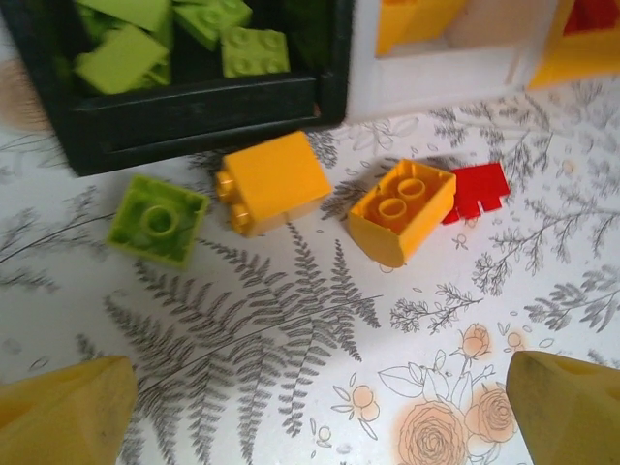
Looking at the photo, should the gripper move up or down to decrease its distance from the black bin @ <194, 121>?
up
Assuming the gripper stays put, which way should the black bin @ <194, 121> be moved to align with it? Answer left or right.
right
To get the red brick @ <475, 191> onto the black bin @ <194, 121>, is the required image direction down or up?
up
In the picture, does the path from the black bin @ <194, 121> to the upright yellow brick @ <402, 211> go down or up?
down
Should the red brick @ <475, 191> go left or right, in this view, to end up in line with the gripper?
left
